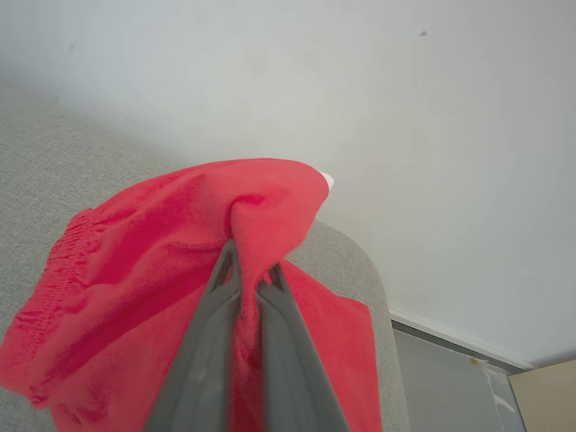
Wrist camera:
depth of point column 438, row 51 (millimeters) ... 355
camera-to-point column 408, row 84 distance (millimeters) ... 379
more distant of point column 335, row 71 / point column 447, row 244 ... point column 447, row 244
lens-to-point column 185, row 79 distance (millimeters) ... 385
